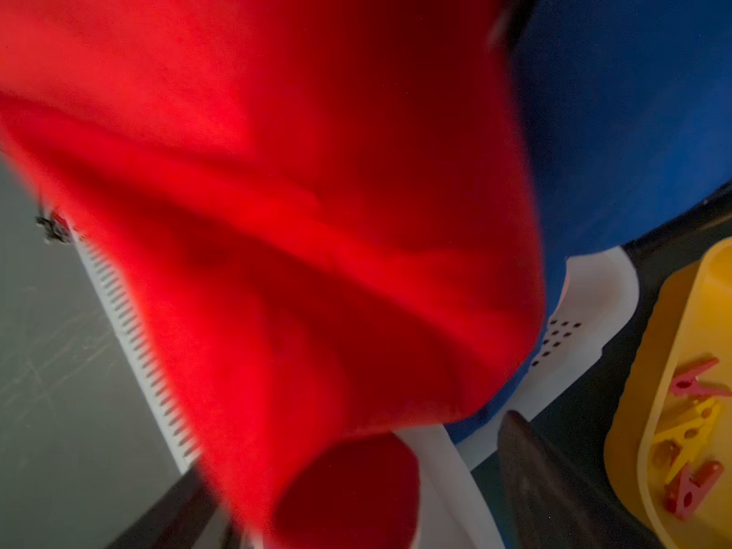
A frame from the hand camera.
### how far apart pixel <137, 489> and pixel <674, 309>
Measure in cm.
approximately 51 centimeters

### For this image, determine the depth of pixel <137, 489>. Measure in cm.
approximately 31 centimeters

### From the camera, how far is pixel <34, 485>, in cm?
approximately 32 centimeters

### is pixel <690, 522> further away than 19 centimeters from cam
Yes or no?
yes

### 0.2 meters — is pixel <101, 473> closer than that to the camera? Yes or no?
no

